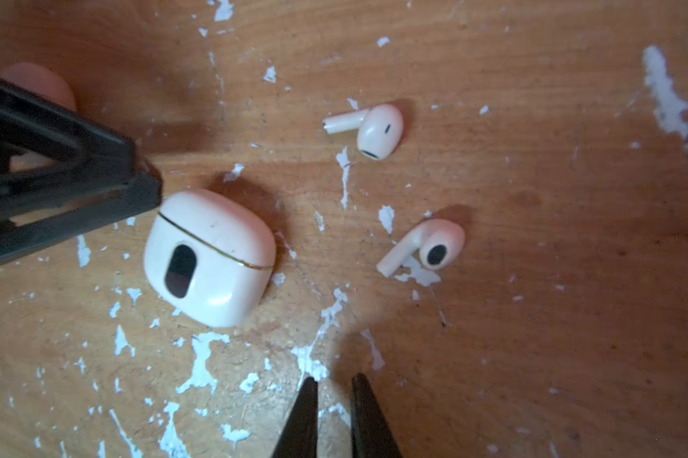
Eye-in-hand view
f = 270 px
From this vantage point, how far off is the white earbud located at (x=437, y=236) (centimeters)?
~8.5 cm
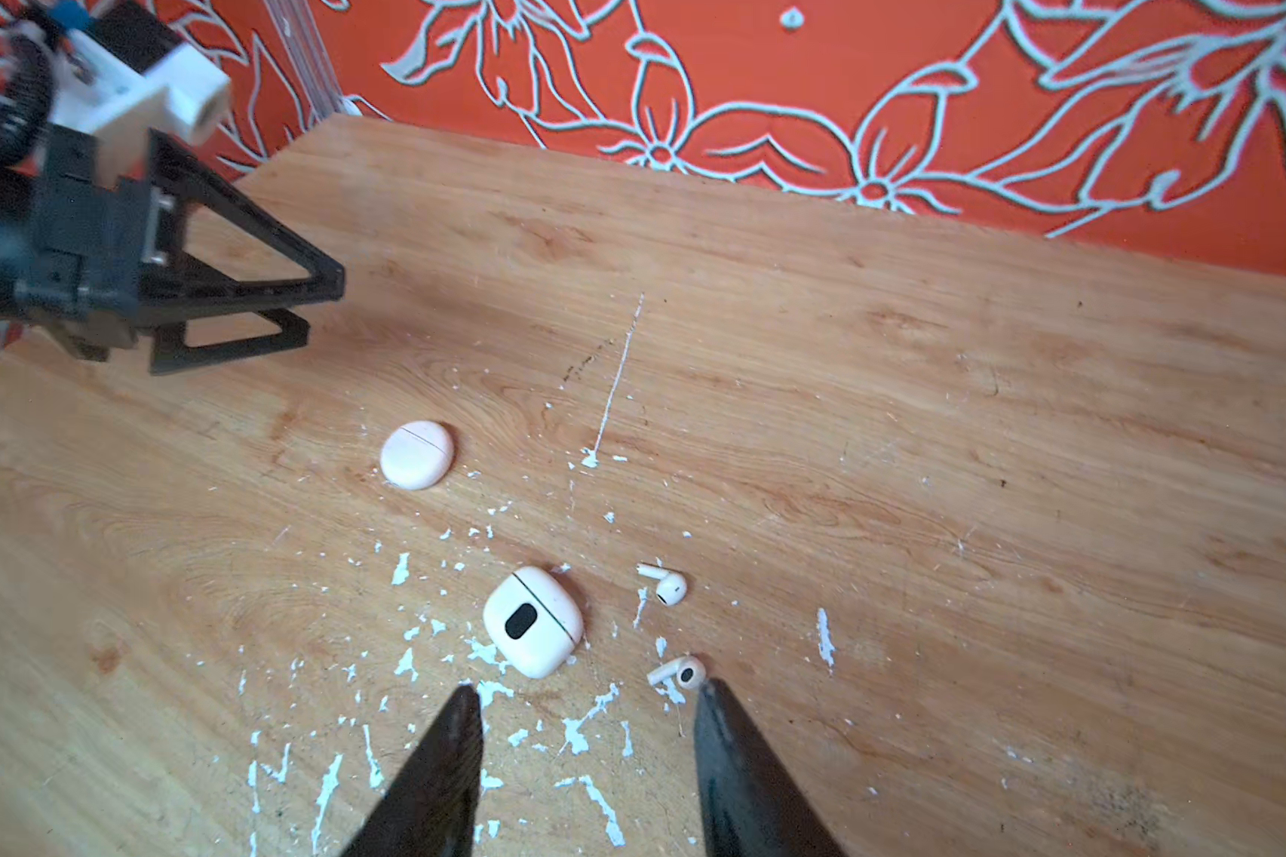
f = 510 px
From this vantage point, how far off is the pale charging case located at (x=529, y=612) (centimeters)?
~28.0 cm
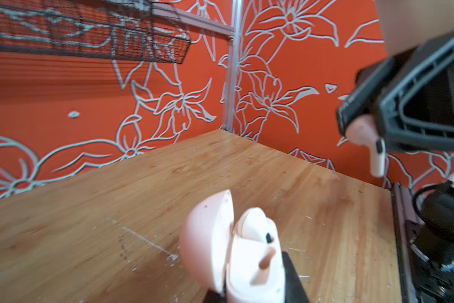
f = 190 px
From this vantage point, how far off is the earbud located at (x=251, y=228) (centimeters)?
~8.1 cm
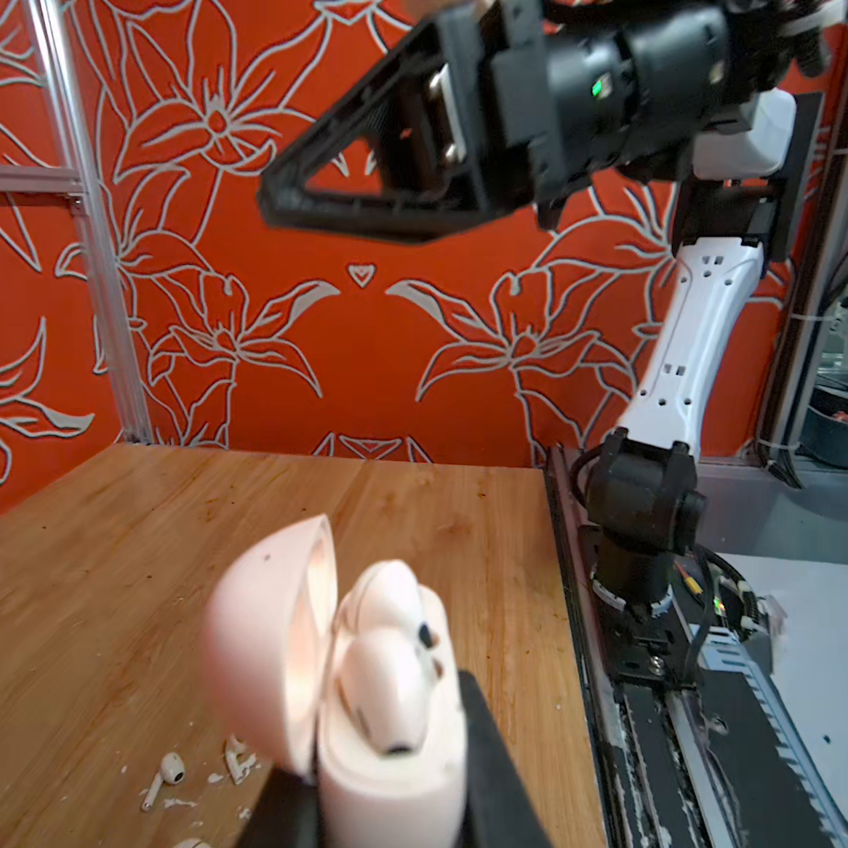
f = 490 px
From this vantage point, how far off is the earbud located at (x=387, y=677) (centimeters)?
~6.8 cm
